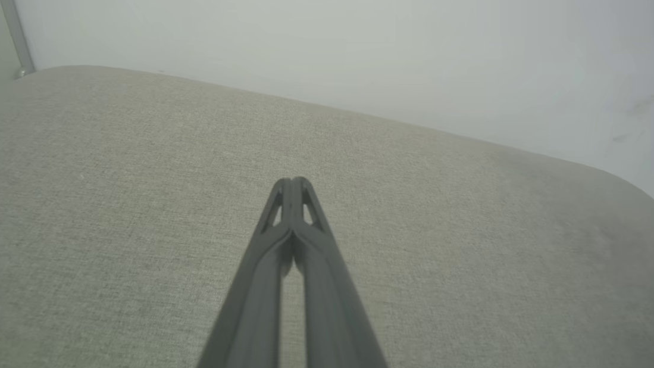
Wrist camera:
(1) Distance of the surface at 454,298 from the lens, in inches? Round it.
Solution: 10 inches.
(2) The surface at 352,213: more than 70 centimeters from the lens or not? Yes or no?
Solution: No.
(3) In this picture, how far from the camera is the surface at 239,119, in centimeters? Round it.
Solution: 36 centimeters.
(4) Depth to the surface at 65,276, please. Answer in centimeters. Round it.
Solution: 17 centimeters.
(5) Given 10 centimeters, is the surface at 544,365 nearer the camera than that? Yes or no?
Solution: No.
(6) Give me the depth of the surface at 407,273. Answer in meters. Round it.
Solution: 0.25 meters.
